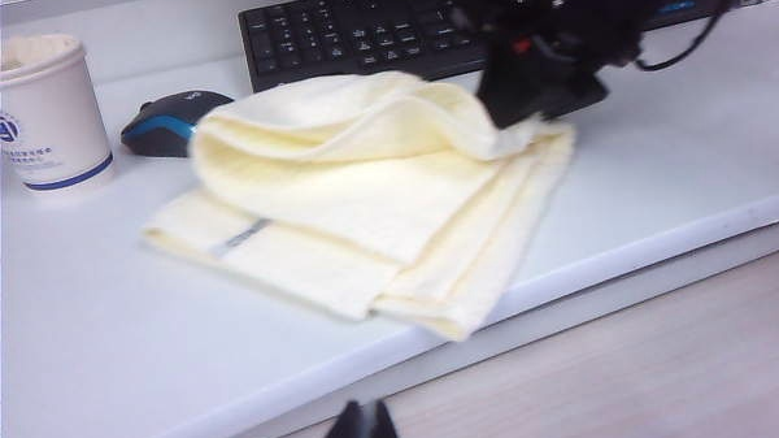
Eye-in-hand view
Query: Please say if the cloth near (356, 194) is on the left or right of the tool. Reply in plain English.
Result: Horizontally, the cloth near (356, 194) is offset from the gripper to the left.
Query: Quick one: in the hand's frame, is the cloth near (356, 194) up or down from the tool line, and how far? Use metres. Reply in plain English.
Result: The up/down offset of the cloth near (356, 194) from the tool axis, in the end effector's frame, is 0.085 m down.
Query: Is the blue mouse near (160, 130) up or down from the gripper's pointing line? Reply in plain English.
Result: In the gripper's own frame, pointing straight at the blue mouse near (160, 130) requires the gripper to move down.
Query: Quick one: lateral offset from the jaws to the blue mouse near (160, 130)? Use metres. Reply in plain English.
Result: With respect to the gripper tips, the lateral displacement of the blue mouse near (160, 130) is 0.180 m left.
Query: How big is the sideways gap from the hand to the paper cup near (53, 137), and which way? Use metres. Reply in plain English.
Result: The lateral move that lines the hand up with the paper cup near (53, 137) is 0.219 m left.
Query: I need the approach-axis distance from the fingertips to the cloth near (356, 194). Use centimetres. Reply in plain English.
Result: The approach depth from the fingertips to the cloth near (356, 194) is about 21.3 cm.
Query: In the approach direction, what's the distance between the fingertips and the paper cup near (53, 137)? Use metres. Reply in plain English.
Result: For the fingertips to be even with the paper cup near (53, 137), the arm must advance 0.260 m.
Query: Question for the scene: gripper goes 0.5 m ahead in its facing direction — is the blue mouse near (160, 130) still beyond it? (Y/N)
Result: N
